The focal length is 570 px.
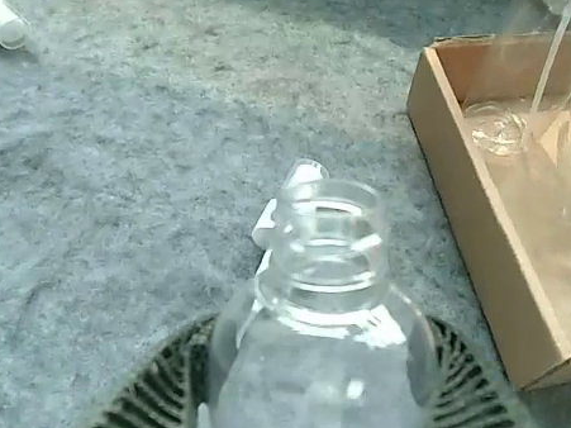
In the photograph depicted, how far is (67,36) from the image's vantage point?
303 millimetres

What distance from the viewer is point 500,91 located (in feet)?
0.898

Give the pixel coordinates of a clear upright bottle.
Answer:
(323,358)

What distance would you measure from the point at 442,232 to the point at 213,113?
0.125 m

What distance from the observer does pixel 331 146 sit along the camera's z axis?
27.8cm

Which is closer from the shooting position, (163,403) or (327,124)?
(163,403)

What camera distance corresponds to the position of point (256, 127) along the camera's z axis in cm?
28.2

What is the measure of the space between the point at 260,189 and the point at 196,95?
6.4cm

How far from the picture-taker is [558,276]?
24.9 centimetres

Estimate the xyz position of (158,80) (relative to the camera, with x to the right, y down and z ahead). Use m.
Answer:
(-0.063, -0.067, 0.292)

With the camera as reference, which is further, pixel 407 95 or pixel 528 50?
pixel 407 95

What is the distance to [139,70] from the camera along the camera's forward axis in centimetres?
29.4

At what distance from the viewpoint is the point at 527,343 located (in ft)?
0.671

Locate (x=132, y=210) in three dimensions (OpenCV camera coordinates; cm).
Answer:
(-6.6, -0.1, 25.2)

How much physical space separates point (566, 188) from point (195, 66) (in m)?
0.196

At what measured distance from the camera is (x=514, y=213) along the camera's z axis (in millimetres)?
265

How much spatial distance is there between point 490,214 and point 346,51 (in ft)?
0.456
